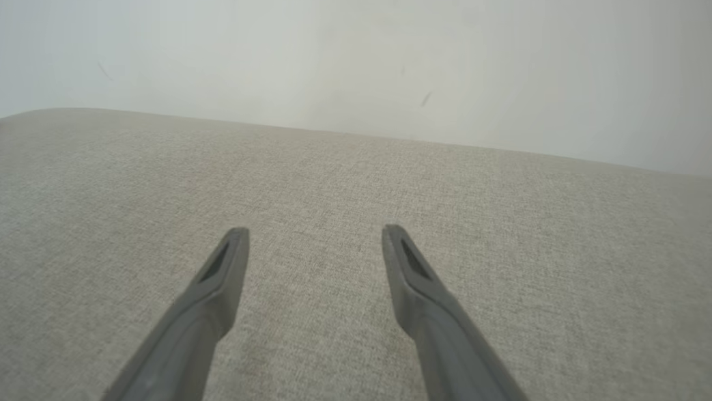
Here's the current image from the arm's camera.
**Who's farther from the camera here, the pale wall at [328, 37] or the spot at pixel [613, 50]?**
pale wall at [328, 37]

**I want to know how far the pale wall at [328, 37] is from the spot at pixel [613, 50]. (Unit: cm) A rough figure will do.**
31

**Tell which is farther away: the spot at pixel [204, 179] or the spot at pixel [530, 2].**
spot at pixel [530, 2]

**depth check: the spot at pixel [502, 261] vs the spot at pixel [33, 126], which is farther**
spot at pixel [33, 126]

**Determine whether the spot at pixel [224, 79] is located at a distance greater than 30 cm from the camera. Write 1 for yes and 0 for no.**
1

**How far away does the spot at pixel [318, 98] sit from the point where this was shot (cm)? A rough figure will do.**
48

